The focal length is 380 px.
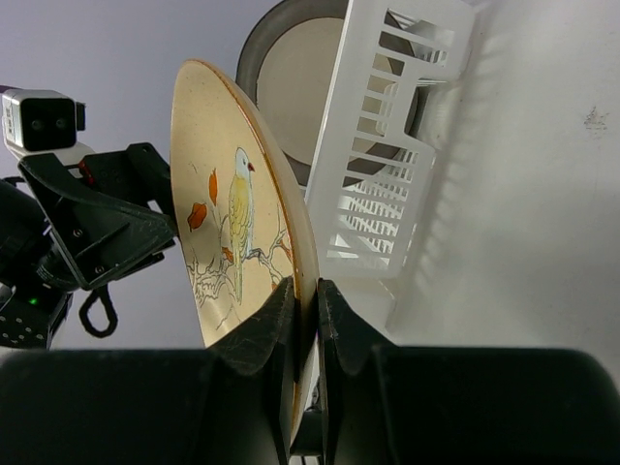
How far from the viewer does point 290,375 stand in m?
0.109

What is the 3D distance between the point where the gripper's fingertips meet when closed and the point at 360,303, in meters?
0.302

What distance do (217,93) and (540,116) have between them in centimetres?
24.7

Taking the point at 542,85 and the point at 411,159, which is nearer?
the point at 542,85

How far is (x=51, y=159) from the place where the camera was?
10.43 inches

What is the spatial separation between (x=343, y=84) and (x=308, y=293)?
0.886 feet

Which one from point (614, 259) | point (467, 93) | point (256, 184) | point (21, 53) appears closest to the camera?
point (256, 184)

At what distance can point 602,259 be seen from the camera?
22.5 centimetres

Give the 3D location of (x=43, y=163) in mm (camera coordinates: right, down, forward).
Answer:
(-181, -47, 259)

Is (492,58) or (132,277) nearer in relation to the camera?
(492,58)

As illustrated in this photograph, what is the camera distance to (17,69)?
1.994ft

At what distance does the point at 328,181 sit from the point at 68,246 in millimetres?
224

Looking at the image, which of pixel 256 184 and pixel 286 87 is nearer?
pixel 256 184

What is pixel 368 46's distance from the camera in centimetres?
34.4

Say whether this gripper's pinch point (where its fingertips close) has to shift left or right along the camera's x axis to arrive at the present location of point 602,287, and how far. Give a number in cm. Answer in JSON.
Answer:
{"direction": "right", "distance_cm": 17.4}

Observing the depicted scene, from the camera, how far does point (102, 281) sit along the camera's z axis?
26.1 cm

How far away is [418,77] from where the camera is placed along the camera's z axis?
375mm

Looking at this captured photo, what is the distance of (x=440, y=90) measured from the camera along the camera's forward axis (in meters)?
0.437

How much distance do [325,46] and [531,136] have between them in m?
0.242

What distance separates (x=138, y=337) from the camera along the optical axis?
2.620 ft

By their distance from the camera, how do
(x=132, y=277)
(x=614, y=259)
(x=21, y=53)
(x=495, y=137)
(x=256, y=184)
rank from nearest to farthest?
(x=256, y=184), (x=614, y=259), (x=495, y=137), (x=21, y=53), (x=132, y=277)

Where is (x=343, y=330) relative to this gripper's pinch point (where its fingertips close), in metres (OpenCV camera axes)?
(0.009, 0.002, -0.060)

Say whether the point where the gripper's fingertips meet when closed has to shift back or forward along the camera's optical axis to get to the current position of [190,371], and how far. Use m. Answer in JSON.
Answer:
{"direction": "back", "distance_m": 0.113}

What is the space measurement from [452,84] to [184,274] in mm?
600

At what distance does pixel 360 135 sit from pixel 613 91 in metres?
0.194

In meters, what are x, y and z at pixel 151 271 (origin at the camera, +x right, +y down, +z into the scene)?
(-0.310, 0.081, 0.761)

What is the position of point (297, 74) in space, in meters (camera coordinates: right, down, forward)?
(-0.010, -0.180, 0.436)
